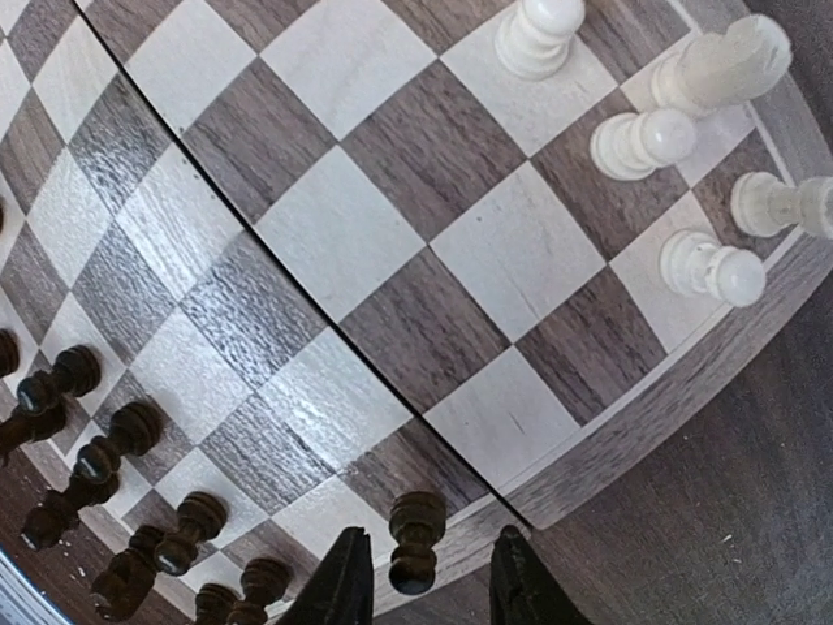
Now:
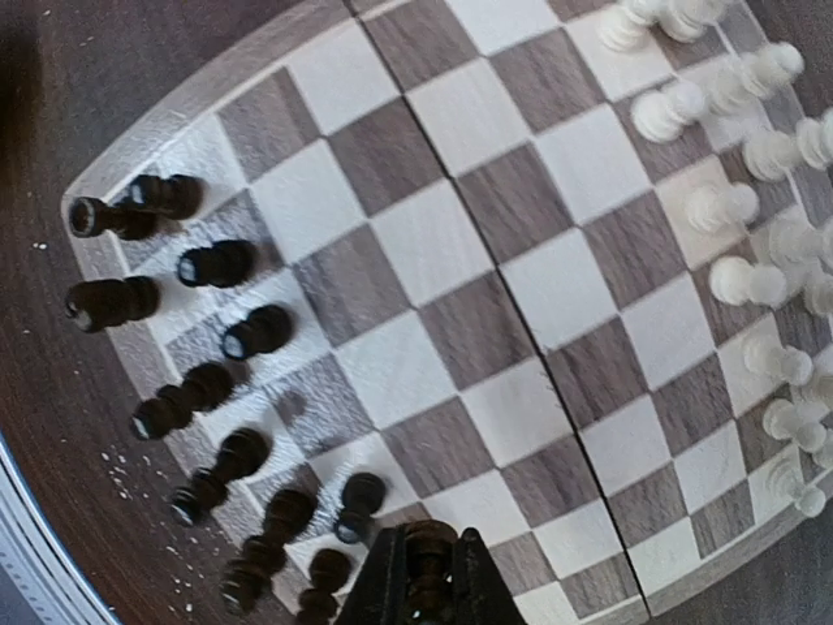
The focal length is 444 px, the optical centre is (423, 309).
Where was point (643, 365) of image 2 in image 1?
[312, 105]
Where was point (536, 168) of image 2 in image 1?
out of view
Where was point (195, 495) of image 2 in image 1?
on the gripper
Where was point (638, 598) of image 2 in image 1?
[491, 499]
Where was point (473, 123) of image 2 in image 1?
out of view
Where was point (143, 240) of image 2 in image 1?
out of view
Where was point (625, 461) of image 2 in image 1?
[339, 257]
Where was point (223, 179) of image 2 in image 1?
out of view
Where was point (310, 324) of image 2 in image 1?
[9, 201]
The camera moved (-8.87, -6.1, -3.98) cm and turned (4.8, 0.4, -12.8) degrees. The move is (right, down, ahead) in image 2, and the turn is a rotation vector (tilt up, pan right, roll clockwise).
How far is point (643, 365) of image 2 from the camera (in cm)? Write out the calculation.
Match in image 1: (312, 105)
Lens distortion: too large to triangulate
Depth by eye ~ 13.4 cm
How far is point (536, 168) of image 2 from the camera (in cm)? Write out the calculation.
Match in image 1: out of view, so can't triangulate
Depth by eye ~ 12.7 cm
